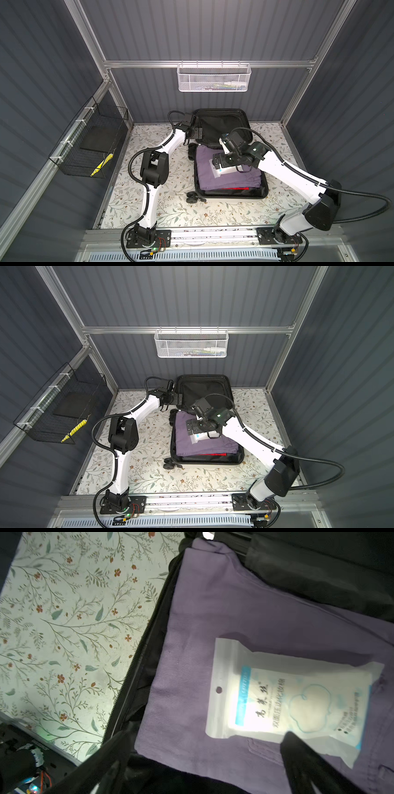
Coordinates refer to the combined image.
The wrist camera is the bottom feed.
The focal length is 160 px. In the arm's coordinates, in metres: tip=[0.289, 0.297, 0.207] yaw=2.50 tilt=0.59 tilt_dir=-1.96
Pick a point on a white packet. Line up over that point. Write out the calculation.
White packet: pixel (292, 699)
Going straight down, the gripper lands at: (217, 705)
Gap right in the image ≈ 0.077 m
Gap up in the image ≈ 0.012 m
Image right, in the arm's axes = (cos(yaw), sin(yaw)) = (cos(2.50), sin(2.50)) = (-0.801, 0.598)
Image up, in the arm's axes = (-sin(yaw), cos(yaw)) = (-0.598, -0.801)
Move = gap right * image right + gap up * image up = 0.077 * (-0.801, 0.598) + 0.012 * (-0.598, -0.801) = (-0.069, 0.036) m
New position = tip + move = (0.289, 0.297) + (-0.069, 0.036) = (0.220, 0.333) m
Length of the move = sqrt((-0.069)^2 + 0.036^2) = 0.078 m
Lined up to begin with (within 0.02 m)? 0.078 >= 0.02, so no
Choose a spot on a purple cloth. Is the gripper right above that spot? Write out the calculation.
Purple cloth: pixel (220, 613)
Going straight down, the gripper lands at: (217, 705)
Gap right in the image ≈ 0.005 m
Gap up in the image ≈ 0.106 m
Image right, in the arm's axes = (cos(yaw), sin(yaw)) = (cos(2.50), sin(2.50)) = (-0.801, 0.598)
Image up, in the arm's axes = (-sin(yaw), cos(yaw)) = (-0.598, -0.801)
Move = gap right * image right + gap up * image up = 0.005 * (-0.801, 0.598) + 0.106 * (-0.598, -0.801) = (-0.067, -0.082) m
New position = tip + move = (0.289, 0.297) + (-0.067, -0.082) = (0.222, 0.215) m
Length of the move = sqrt((-0.067)^2 + (-0.082)^2) = 0.106 m
Lined up (within 0.02 m)? 0.106 >= 0.02, so no
